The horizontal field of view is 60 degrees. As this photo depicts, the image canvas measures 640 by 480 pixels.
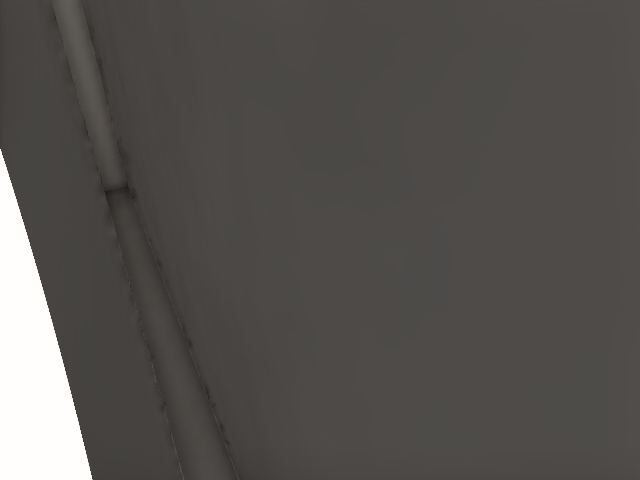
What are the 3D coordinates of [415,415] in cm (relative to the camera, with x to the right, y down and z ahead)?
(4.1, 7.6, 23.9)

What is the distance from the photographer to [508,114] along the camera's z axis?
140mm

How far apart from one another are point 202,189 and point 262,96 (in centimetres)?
29.8

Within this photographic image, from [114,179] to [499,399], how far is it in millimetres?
2359

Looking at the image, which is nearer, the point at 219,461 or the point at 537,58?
the point at 537,58

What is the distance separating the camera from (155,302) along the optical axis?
161.9 centimetres

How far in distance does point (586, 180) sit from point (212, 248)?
555 mm

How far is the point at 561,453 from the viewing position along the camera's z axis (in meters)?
0.155

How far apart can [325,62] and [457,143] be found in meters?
0.091

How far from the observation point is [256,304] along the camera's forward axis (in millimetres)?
493

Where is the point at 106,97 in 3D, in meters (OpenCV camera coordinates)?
(-0.823, -0.550, 2.136)

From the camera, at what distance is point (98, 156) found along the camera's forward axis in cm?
225.9

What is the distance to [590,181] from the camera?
0.398 feet

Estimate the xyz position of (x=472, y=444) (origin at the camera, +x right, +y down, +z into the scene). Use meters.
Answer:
(0.055, 0.074, 0.199)

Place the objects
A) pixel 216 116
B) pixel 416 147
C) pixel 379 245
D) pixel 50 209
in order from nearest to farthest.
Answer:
pixel 50 209 < pixel 416 147 < pixel 379 245 < pixel 216 116

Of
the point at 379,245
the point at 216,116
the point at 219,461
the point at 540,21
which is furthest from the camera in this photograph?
the point at 219,461

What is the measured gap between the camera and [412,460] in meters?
0.255

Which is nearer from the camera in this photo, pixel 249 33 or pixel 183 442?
pixel 249 33

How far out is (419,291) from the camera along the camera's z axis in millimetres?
207

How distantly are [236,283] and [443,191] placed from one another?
0.407m

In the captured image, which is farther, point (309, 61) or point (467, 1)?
point (309, 61)

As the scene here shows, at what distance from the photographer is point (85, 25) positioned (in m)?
2.036
